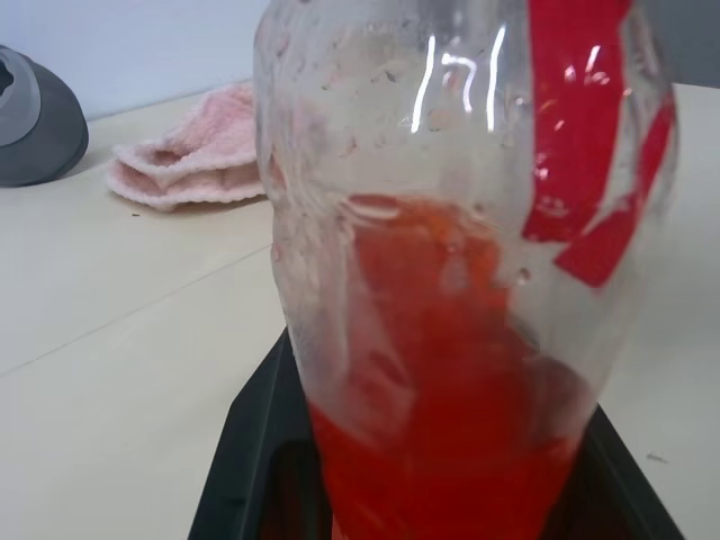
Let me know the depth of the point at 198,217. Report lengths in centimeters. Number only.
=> 33.4
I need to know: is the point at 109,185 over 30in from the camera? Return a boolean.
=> false
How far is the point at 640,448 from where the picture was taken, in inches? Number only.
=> 6.2
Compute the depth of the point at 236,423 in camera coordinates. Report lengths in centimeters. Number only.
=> 6.5
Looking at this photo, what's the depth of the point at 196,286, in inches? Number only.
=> 10.4
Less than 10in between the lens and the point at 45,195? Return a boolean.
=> false
